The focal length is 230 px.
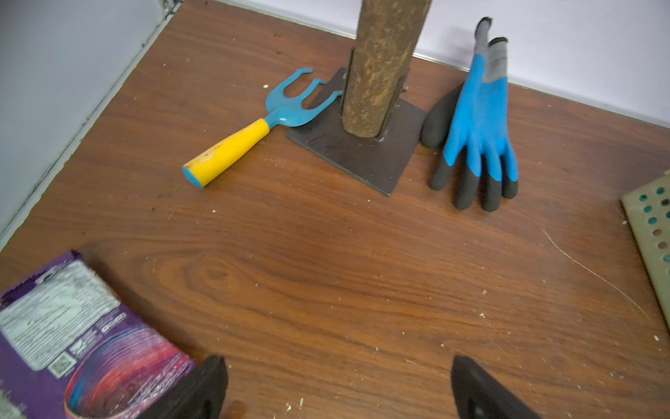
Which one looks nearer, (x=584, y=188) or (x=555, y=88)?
(x=584, y=188)

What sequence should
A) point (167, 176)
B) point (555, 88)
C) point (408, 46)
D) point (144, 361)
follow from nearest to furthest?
point (144, 361), point (408, 46), point (167, 176), point (555, 88)

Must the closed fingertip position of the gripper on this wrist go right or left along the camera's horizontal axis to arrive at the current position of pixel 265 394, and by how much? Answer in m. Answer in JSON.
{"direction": "left", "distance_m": 0.058}

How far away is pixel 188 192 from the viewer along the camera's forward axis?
249 mm

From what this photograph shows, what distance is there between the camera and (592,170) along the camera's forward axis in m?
0.34

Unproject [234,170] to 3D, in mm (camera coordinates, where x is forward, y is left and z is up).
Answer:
(265, 114, 60)

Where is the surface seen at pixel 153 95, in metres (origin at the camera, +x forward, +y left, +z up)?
(0.290, 0.225, 0.153)

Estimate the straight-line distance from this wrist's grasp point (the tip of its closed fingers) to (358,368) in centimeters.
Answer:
13.6

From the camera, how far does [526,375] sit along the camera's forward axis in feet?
0.75

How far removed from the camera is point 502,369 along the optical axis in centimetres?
22.8

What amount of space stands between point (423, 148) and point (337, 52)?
0.20 m

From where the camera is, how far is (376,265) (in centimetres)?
24.8

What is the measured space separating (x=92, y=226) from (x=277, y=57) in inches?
11.71

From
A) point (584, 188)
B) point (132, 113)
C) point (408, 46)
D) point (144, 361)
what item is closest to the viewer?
point (144, 361)

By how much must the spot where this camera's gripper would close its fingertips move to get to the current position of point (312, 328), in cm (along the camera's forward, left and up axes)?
(12.3, 2.1, -3.6)

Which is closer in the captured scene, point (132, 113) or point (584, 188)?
point (132, 113)

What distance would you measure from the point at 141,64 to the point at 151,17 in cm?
10.0

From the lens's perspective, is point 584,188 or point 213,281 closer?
point 213,281

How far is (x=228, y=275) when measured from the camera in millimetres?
225

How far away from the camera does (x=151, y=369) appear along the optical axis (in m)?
0.18

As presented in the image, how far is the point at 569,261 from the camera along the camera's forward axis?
0.928ft

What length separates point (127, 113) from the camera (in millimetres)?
276

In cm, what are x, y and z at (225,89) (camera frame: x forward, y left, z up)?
(30.6, 14.3, 16.8)

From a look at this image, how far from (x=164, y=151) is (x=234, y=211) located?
10.8cm

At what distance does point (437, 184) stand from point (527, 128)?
0.21 meters

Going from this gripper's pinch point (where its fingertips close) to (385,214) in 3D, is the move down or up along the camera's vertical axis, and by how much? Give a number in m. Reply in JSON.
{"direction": "up", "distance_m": 0.064}

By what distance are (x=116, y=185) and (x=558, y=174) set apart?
1.805 ft
